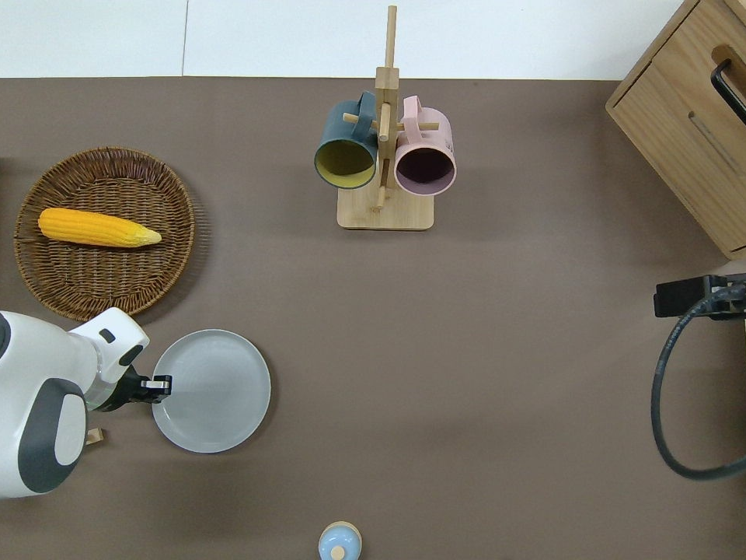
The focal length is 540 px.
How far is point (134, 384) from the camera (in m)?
0.702
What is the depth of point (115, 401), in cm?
67.9
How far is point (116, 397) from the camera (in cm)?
67.5
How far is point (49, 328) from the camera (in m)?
0.551
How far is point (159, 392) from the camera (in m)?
0.747
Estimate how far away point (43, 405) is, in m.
0.515
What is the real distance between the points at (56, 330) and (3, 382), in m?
0.080
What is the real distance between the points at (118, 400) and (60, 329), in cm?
14.6
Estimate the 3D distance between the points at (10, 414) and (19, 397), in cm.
1.7
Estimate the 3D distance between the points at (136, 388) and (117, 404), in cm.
3.0
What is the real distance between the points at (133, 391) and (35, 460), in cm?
20.5
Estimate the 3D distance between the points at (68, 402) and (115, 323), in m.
0.133
